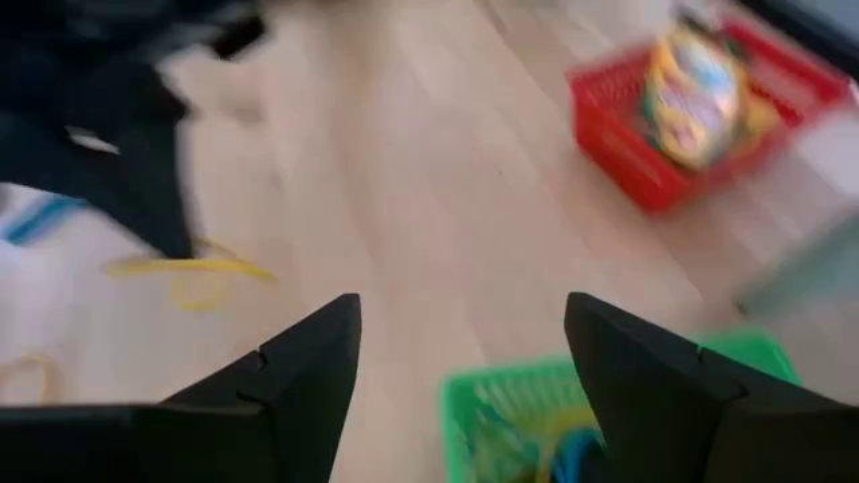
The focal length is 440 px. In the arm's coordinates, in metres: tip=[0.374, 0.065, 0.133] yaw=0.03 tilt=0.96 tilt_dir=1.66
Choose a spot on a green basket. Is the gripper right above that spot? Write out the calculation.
Green basket: pixel (514, 404)
Where the gripper would land: (470, 421)
Offset right in the image: about 0.022 m
Offset up in the image: about 0.009 m
Image right, in the arm's axes = (cos(yaw), sin(yaw)) = (cos(0.03), sin(0.03)) = (1.000, 0.030)
Image up, in the arm's axes = (-sin(yaw), cos(yaw)) = (-0.030, 1.000)
Move = offset right * image right + offset up * image up = 0.022 * (1.000, 0.030) + 0.009 * (-0.030, 1.000) = (0.022, 0.010) m
New position = tip + move = (0.374, 0.065) + (0.022, 0.010) = (0.396, 0.075) m
Length of the move = sqrt(0.022^2 + 0.010^2) = 0.024 m
Lined up (within 0.02 m)? 0.024 >= 0.02, so no
